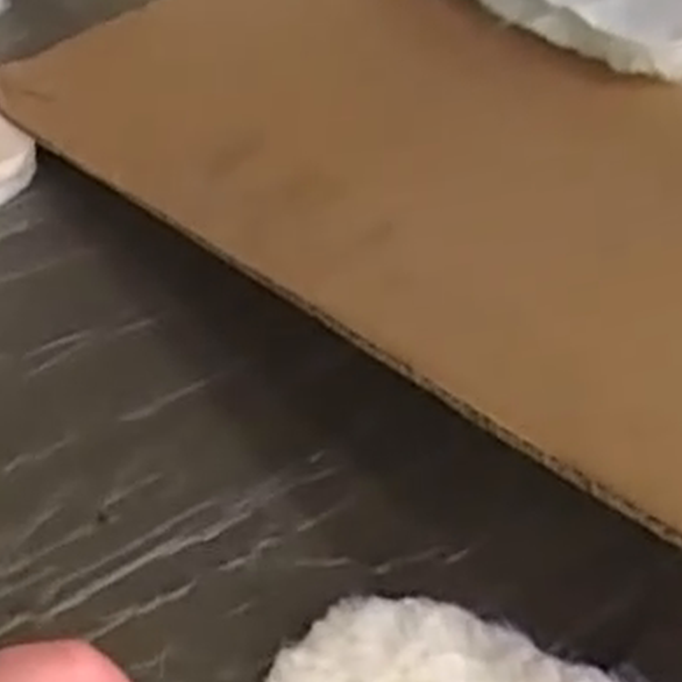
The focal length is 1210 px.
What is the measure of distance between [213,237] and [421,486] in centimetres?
11.1

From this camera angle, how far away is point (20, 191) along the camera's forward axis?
515 millimetres

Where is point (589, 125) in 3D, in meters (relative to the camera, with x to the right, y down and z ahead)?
(0.091, -0.079, 0.445)

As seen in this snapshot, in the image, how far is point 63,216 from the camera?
0.512 metres

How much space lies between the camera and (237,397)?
44.2 centimetres

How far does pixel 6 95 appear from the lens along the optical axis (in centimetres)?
55.1

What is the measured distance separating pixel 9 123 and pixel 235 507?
23.3 cm

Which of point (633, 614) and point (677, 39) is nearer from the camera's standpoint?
point (633, 614)

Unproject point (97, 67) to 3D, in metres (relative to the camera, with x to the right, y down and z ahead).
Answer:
(-0.118, -0.133, 0.571)

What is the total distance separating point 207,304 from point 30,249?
0.088 metres

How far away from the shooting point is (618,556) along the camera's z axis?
391 millimetres

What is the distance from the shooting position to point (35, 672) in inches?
10.31

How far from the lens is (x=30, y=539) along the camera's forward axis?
39.8 centimetres

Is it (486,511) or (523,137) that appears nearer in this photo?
(486,511)

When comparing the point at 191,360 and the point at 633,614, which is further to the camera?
the point at 191,360

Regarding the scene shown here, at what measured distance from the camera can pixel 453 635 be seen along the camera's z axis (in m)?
0.358

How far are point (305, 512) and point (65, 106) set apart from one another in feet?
0.800

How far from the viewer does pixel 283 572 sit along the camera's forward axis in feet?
1.284

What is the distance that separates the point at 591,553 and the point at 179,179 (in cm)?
20.3

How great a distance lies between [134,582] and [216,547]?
2.8 cm

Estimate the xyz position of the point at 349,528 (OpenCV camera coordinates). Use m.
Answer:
(0.002, 0.060, 0.404)
